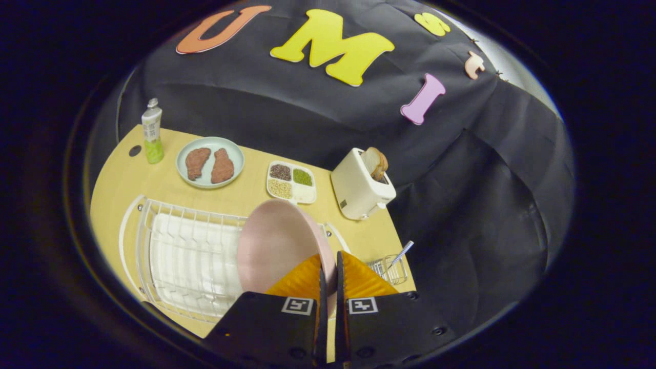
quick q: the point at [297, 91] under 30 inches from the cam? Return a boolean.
true
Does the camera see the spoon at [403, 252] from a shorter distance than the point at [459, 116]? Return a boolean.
true
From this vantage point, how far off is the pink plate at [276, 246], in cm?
about 22 centimetres
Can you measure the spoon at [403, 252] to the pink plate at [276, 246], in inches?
about 13 inches
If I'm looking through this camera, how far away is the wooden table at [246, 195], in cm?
about 40 centimetres
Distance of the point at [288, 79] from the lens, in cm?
about 40 centimetres
